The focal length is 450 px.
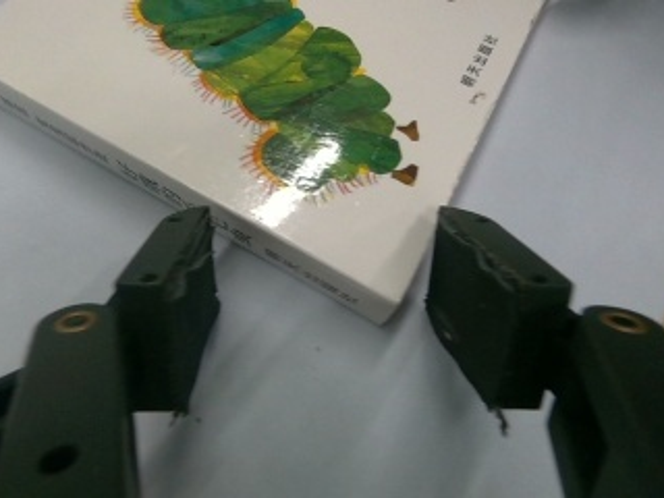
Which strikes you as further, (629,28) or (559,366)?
(629,28)

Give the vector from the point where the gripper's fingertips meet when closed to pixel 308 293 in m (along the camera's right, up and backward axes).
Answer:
(-0.007, -0.009, 0.000)

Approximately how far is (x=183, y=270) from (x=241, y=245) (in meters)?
0.04

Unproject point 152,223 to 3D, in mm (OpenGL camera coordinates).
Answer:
(-46, 7, -113)

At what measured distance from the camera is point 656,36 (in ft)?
0.58

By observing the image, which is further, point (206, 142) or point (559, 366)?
point (206, 142)

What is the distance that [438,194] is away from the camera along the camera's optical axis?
0.350 feet

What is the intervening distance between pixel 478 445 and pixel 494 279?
49 millimetres

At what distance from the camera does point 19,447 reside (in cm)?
4.5

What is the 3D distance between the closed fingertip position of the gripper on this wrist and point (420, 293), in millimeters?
23

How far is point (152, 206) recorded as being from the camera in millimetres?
115

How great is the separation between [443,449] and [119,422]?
0.08 m

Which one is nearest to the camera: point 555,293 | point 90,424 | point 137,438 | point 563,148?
point 90,424

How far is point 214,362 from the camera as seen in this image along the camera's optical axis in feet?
0.33

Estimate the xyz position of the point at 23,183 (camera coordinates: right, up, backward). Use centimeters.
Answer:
(-8.1, 1.7, -11.1)

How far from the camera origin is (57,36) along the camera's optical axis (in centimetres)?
10.6

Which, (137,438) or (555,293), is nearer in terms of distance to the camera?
(555,293)

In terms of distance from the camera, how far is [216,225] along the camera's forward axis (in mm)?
106

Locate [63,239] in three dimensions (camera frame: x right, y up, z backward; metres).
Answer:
(-0.067, 0.002, -0.107)

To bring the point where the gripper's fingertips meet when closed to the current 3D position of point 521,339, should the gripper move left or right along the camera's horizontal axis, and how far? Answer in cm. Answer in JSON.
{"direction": "right", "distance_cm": 2.9}

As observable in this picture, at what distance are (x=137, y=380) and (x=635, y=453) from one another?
6.8 centimetres

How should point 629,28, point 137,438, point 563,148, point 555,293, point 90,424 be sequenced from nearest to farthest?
point 90,424 → point 555,293 → point 137,438 → point 563,148 → point 629,28

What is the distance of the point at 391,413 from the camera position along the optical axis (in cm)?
10.4

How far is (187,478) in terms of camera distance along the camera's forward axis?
0.09 metres

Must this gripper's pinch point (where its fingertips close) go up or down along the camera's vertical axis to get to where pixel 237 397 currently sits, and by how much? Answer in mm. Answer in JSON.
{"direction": "down", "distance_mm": 31}

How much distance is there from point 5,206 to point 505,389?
0.12 metres
